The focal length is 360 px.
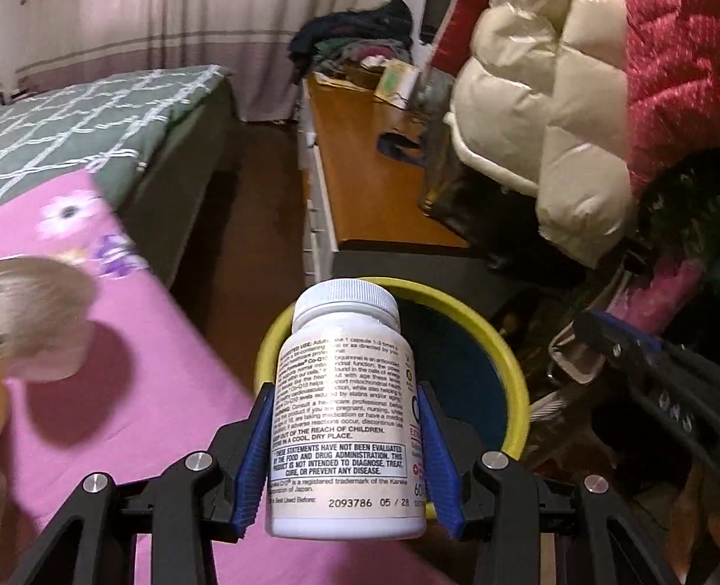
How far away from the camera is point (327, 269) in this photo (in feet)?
2.286

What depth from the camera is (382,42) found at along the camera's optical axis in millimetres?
1647

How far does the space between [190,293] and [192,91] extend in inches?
33.51

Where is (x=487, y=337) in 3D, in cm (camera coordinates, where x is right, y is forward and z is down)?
(12.5, 33.2, 4.3)

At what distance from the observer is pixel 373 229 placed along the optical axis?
0.649 m

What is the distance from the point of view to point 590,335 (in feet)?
0.552

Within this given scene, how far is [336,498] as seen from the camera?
2.84 inches

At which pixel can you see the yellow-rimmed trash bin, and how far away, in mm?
(509, 372), 305 mm

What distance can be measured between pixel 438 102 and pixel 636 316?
135.9 centimetres

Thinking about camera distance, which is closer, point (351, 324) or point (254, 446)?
point (254, 446)

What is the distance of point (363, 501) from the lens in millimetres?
72

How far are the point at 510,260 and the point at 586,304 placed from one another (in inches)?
5.37

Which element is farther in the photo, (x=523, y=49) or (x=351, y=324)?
(x=523, y=49)

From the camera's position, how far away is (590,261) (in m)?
0.342

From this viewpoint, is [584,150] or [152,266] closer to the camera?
[584,150]

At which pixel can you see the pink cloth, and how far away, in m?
(159, 389), 0.180 m

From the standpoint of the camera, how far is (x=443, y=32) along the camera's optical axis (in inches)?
19.61

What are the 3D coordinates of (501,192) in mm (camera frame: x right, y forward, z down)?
(195, 451, -138)

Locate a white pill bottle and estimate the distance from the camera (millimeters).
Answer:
[347,418], 84 millimeters

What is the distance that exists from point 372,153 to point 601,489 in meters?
0.959
